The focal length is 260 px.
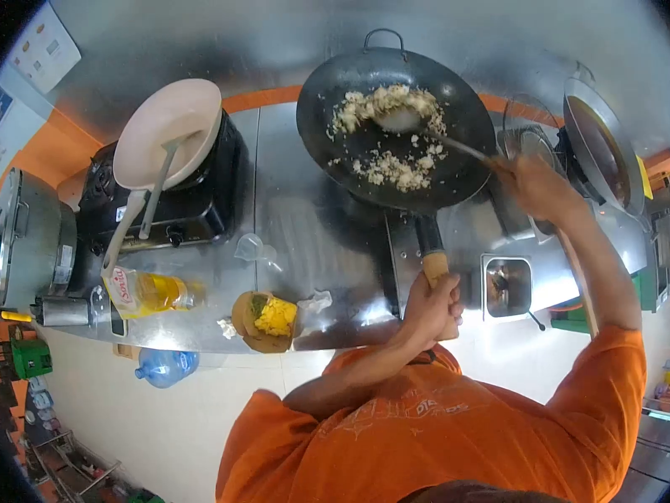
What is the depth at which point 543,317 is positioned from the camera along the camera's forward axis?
1.334m

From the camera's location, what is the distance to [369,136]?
516 millimetres

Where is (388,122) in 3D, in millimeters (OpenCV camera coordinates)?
(117, -291, 518)

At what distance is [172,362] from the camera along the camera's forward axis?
1069mm

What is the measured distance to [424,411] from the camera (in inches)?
9.72

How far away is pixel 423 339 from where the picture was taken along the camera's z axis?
0.297 meters

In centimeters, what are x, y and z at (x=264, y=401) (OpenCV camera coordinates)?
(-10.6, 22.0, 32.2)

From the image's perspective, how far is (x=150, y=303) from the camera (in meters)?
0.444

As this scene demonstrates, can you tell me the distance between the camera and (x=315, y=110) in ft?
1.474

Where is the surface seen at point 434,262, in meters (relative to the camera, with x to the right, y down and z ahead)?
(0.142, 0.016, 0.347)

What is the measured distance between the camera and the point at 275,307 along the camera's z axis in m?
0.575

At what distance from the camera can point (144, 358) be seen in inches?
38.31
